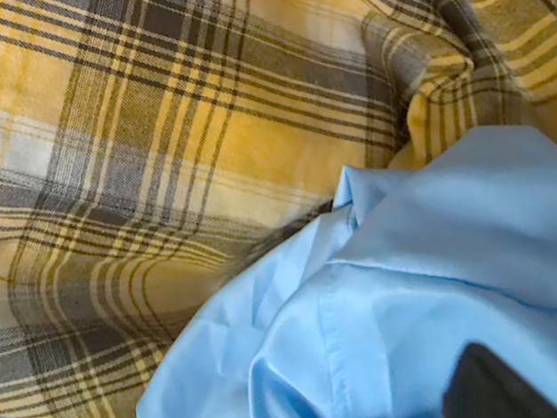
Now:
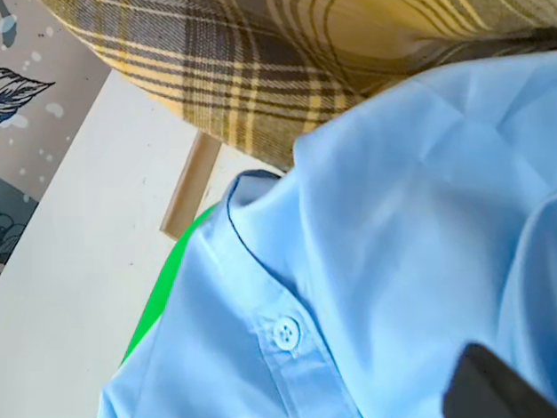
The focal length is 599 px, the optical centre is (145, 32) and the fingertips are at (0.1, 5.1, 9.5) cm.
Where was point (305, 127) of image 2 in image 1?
[143, 389]
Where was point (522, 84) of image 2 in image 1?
[252, 289]
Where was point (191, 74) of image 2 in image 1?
[46, 388]
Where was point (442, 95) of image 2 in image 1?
[213, 320]
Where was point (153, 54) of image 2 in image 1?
[12, 387]
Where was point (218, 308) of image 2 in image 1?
out of view
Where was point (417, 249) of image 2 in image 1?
out of view
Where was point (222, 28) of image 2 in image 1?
[56, 342]
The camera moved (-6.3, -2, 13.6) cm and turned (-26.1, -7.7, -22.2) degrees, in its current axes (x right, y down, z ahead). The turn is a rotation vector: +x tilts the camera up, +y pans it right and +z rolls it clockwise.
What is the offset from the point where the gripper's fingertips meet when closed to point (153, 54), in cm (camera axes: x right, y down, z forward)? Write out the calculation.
Same point in image 1: (12, 387)
Lens distortion: small, but non-square pixels can throw off triangulation
Depth: about 25.4 cm
Right of the camera = (x - centre x) * depth / focal length = (153 - 145) * 25.4 / 599 = 0.3 cm
Down from the camera = (y - centre y) * depth / focal length = (54 - 32) * 25.4 / 599 = 0.9 cm
From the fingertips = (right, down, depth) - fingertips = (0.3, 0.9, 25.4) - (0.1, 5.1, 9.5) = (0.2, -4.2, 15.9) cm
Would closing now pinch that exact spot? no
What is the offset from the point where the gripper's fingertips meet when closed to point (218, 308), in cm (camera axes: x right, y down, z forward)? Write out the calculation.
Same point in image 1: out of view, so can't triangulate
Depth: about 28.4 cm
Right of the camera: about 3.5 cm
Down from the camera: about 12.2 cm
From the fingertips = (right, down, depth) - fingertips = (3.5, 12.2, 28.4) - (0.1, 5.1, 9.5) = (3.4, 7.1, 18.9) cm
Would closing now pinch that exact spot? no
